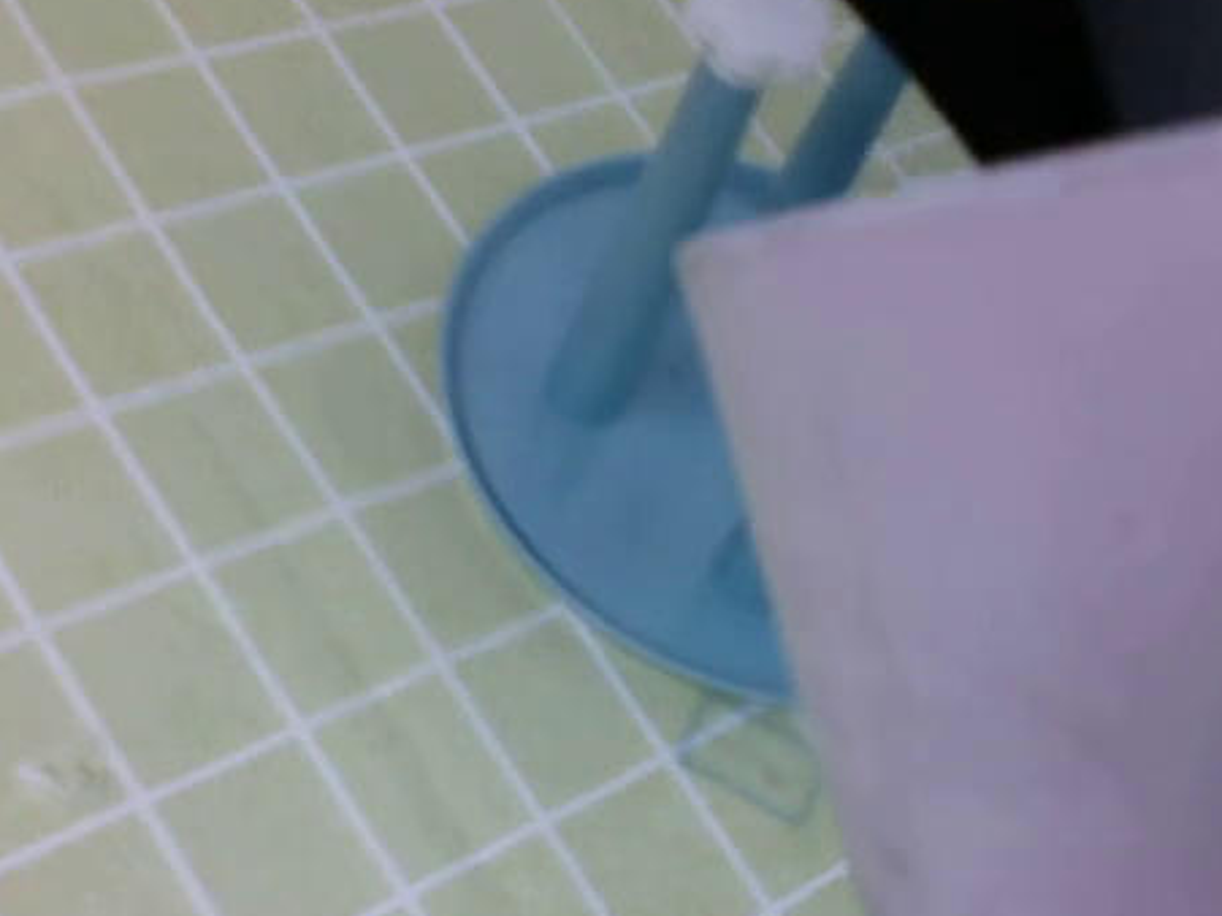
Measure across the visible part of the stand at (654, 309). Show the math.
True size: about 14.4 cm
Opposite edges: (596, 617), (701, 64)
Apparent size = sqrt((701 - 596)^2 + (617 - 64)^2) = 563 px
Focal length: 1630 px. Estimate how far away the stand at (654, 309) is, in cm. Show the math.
Distance from the camera = focal length * true size / apparent size = 1630 * 14.4 / 563 = 41.7 cm
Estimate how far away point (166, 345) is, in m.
0.44
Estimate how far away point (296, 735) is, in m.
0.40
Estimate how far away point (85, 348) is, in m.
0.43
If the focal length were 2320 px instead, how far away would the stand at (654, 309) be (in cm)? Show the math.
Distance from the camera = focal length * true size / apparent size = 2320 * 14.4 / 563 = 59.3 cm
